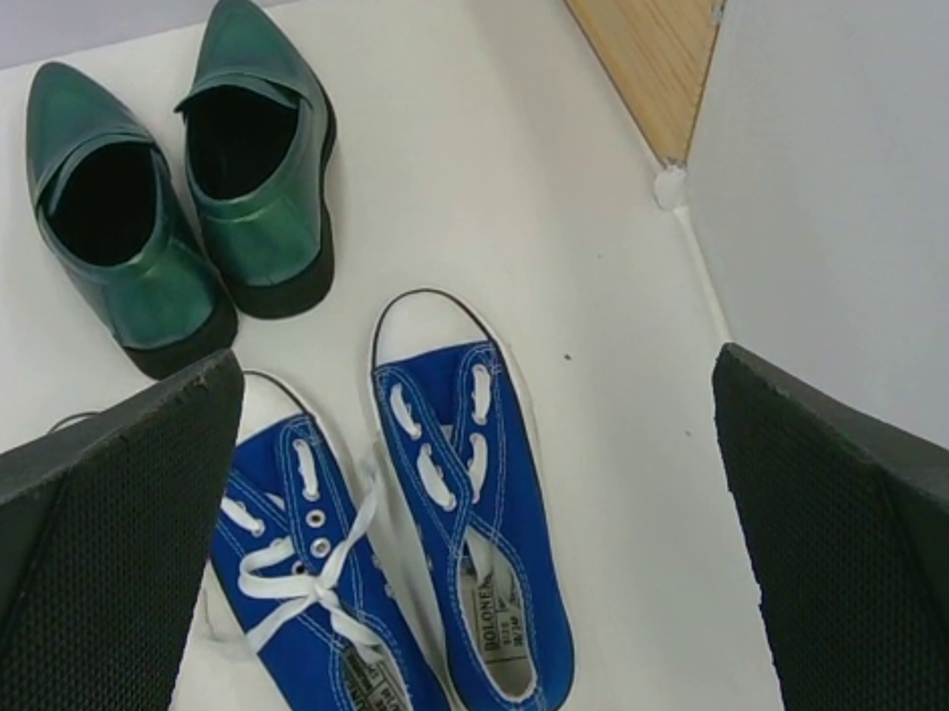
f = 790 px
Query: Which side of the image centre has room free of the blue canvas sneaker at (305, 589), left or right?
Result: right
Query: Suppose a half-photo thumbnail must exclude the shoe at (109, 212). Which half, right or left, should it show?
Result: right
Query: Suppose a caption reads 'the blue canvas sneaker at (305, 589) appears on the right side of the shoe at (109, 212)'. Is the caption correct?
Result: yes
